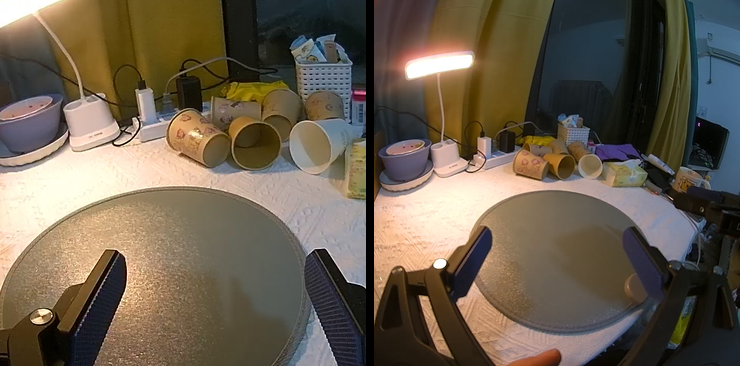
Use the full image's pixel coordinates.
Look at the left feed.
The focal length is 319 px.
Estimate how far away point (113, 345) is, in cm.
21.9
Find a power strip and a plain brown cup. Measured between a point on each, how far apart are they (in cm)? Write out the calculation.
Power strip: pixel (158, 126), depth ≈ 56.5 cm
Plain brown cup: pixel (254, 142), depth ≈ 46.2 cm
Offset across the image ≈ 16.6 cm
Depth offset = 56.5 - 46.2 = 10.3 cm
Straight-line distance = √(offset across the image² + depth offset²) = √(16.6² + 10.3²) = 19.5 cm
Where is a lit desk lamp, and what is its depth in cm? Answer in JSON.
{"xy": [87, 128], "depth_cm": 58.4}
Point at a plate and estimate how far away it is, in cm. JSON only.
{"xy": [32, 158], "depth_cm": 51.3}
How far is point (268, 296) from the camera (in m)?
0.253
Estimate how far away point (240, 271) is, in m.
0.283
